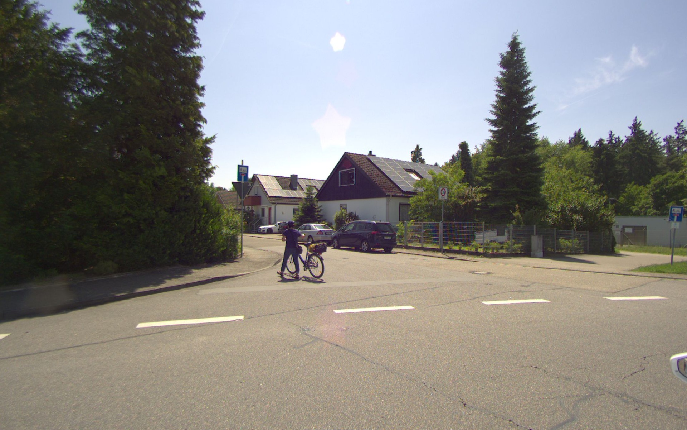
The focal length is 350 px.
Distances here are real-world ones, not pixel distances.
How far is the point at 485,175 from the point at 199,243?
1955cm

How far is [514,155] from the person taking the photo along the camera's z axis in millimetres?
22185

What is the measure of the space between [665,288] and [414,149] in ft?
138

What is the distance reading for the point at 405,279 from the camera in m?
9.23

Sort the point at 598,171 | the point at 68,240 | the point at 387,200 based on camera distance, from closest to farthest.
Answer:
the point at 68,240 → the point at 387,200 → the point at 598,171

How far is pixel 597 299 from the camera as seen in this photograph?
23.1ft

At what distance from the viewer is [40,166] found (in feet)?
27.7

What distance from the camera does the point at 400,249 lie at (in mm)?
19123

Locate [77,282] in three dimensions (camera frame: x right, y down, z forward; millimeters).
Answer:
(-5777, 1335, 7587)

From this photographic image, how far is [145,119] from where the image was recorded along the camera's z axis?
9596mm

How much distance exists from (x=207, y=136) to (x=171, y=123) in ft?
3.43

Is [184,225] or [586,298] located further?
[184,225]

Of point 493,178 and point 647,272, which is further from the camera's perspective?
point 493,178

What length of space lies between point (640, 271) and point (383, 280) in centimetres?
895

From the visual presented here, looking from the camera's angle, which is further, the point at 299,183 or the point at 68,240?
the point at 299,183

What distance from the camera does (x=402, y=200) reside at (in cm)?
2811

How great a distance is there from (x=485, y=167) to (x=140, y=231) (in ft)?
71.3

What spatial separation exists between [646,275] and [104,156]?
16.2 m

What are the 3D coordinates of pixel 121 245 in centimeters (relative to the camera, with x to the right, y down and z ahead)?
(-576, 70, 904)

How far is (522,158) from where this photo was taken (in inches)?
896

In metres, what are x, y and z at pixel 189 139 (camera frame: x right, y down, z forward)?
(-4.97, -2.37, 11.17)

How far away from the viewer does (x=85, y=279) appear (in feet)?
25.4

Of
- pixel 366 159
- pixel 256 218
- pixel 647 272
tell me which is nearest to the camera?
pixel 647 272
